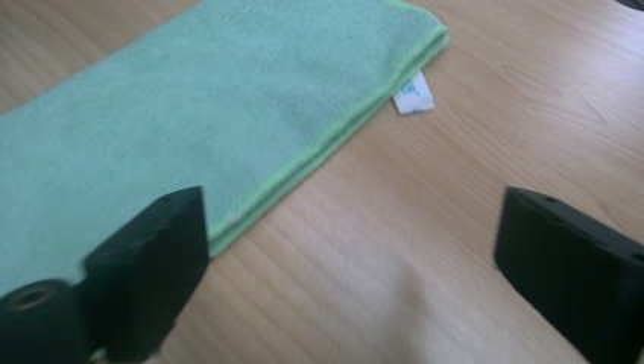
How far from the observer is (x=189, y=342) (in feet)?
0.409

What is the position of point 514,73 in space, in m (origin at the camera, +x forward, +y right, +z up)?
(0.192, 0.113, 0.063)

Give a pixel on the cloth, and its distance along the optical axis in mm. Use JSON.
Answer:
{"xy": [189, 114], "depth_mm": 170}

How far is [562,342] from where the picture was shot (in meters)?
0.130

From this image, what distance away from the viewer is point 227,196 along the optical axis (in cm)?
15.0

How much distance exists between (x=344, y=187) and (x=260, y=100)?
0.217 feet

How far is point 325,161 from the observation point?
0.162 meters

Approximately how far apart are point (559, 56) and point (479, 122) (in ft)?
0.260

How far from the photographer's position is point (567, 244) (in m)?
0.069

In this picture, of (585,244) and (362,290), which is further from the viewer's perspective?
(362,290)

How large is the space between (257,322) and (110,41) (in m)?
0.181

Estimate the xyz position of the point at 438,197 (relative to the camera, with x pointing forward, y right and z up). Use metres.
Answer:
(0.155, 0.055, -0.008)

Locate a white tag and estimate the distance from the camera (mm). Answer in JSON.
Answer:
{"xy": [415, 97], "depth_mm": 178}

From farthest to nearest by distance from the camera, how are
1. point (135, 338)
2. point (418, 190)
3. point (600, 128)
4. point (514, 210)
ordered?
point (600, 128), point (418, 190), point (514, 210), point (135, 338)

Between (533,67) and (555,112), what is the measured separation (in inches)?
1.33

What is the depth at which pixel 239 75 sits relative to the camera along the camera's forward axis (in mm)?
183

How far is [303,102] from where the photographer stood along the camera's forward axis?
17.5 cm

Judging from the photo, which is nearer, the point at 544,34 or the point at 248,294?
the point at 248,294

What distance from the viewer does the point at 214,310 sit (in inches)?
5.11
